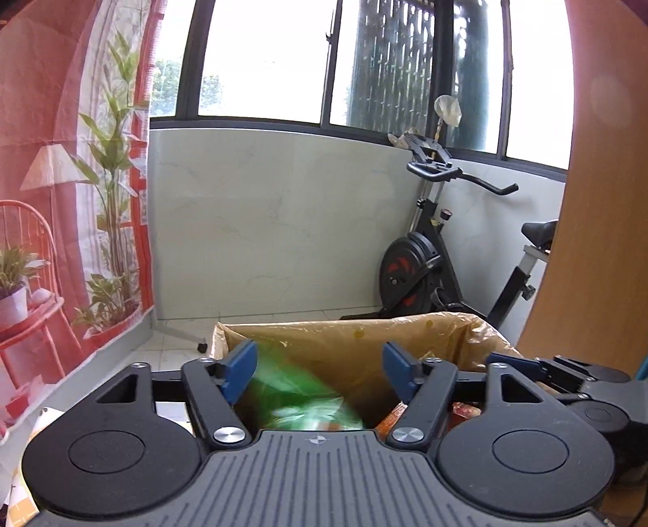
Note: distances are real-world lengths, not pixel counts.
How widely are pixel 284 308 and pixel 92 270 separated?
1.02 meters

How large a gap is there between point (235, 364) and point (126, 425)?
5.0cm

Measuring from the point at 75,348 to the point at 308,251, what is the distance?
3.845ft

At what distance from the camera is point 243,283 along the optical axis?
1.49 meters

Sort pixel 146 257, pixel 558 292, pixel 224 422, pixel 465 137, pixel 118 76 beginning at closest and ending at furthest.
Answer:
pixel 224 422
pixel 558 292
pixel 118 76
pixel 146 257
pixel 465 137

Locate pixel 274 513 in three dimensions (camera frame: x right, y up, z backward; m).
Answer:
(-0.008, -0.040, -0.038)

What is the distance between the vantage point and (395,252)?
1498mm

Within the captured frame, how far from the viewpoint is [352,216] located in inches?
62.25

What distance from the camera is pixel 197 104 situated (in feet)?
4.02

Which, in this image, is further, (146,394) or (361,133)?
(361,133)

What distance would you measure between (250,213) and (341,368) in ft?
4.01

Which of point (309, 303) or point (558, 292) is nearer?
point (558, 292)

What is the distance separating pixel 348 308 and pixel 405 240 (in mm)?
565

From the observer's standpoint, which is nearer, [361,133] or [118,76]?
[118,76]

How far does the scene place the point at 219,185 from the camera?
1.28 meters

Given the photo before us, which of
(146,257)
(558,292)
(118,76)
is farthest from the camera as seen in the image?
(146,257)

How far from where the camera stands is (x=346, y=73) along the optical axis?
1.42 metres

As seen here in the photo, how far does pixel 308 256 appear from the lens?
5.146ft

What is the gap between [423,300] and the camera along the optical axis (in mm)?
1320

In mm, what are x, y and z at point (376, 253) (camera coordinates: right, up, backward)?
(318, 114, -1711)

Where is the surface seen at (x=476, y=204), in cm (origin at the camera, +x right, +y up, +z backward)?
(76.8, 34.3, -132.3)

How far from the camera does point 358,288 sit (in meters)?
1.75

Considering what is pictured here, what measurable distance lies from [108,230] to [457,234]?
62.53 inches
